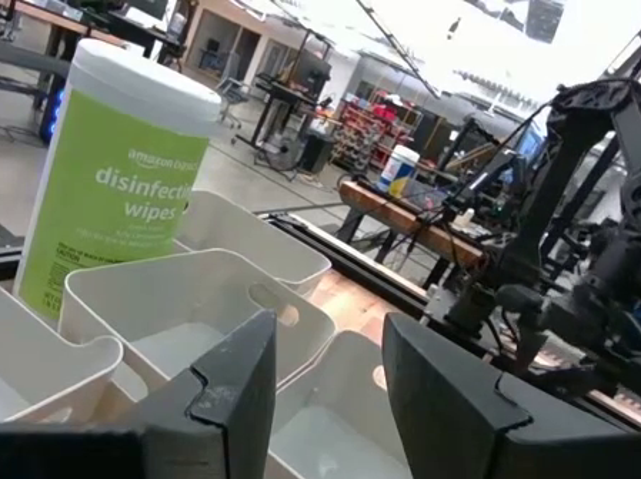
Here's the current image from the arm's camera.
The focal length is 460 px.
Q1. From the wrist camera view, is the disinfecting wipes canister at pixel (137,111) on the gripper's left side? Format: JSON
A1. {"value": true}

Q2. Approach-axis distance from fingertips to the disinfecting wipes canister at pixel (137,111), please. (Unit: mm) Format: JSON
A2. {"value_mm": 214}

